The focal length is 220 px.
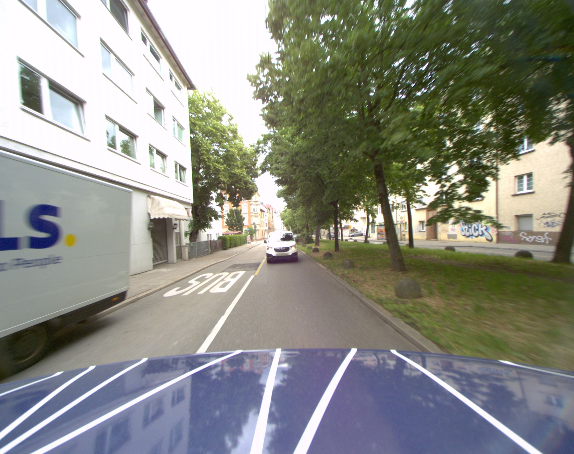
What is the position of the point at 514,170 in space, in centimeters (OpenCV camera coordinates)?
(1764, -438, 1834)

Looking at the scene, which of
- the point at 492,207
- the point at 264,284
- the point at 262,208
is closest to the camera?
the point at 264,284

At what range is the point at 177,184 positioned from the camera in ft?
45.9

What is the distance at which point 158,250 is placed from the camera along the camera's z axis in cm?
1305

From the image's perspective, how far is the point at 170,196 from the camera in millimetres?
12876

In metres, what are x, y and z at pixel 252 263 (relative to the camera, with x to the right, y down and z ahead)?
(-2.24, 2.27, 13.70)

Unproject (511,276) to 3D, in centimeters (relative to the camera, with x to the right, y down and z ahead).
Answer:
(592, 133, 611)

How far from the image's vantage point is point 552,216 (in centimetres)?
1585

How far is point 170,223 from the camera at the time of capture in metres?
13.1

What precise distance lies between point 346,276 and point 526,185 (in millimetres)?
19402

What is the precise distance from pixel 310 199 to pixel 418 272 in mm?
8415

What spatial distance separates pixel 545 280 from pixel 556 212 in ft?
51.5

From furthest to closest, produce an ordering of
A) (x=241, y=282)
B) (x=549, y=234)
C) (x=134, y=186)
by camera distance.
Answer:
1. (x=549, y=234)
2. (x=134, y=186)
3. (x=241, y=282)

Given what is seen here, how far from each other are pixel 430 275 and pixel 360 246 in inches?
476

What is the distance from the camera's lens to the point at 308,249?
64.0 ft

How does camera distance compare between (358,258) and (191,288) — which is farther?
(358,258)

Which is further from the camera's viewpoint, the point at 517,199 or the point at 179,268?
the point at 517,199

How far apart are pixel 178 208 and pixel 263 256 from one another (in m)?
7.65

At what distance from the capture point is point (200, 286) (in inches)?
312

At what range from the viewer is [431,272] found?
6643 millimetres

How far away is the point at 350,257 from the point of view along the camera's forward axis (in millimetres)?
11781

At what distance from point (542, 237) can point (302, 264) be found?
1778cm

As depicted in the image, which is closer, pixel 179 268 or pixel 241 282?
pixel 241 282
